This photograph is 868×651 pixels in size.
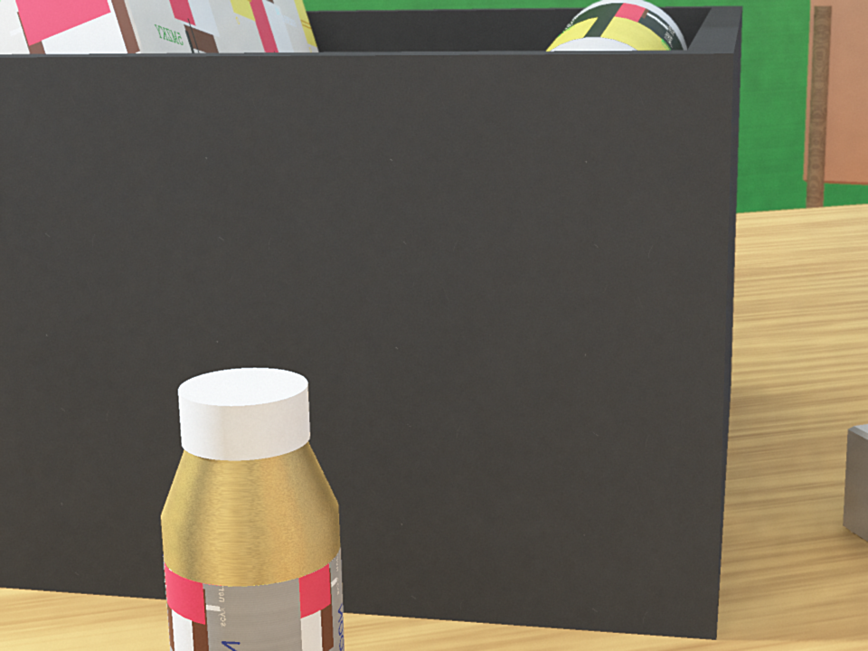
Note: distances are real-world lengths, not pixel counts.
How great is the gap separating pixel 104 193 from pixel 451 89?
0.110m

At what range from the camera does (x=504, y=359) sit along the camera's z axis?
1.413 ft

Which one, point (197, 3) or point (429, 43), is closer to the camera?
point (197, 3)

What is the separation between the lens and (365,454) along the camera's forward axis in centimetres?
44.7

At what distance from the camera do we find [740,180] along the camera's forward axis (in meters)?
3.898

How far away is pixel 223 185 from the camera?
43.5cm

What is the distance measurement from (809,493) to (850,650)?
126 millimetres

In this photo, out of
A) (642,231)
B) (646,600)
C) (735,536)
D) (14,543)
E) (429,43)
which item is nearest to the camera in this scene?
(642,231)

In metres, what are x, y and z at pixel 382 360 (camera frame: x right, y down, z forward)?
(-0.015, 0.010, 0.438)

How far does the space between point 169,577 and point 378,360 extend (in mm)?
111

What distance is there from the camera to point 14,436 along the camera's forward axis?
47.0 centimetres

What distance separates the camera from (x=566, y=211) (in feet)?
1.365

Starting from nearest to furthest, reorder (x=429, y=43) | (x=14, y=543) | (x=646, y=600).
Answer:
(x=646, y=600), (x=14, y=543), (x=429, y=43)

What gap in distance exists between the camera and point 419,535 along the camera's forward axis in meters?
0.450

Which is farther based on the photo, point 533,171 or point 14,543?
point 14,543

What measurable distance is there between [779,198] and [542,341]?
3656 millimetres

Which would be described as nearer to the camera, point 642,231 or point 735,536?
point 642,231

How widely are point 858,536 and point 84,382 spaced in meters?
0.263

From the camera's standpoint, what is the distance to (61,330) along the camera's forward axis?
45.8 cm

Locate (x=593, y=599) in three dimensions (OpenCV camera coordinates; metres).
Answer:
(0.047, 0.081, 0.444)

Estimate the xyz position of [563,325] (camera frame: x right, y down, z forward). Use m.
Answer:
(0.037, 0.000, 0.425)

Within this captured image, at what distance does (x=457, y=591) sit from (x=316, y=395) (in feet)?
0.241

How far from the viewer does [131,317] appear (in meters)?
0.452
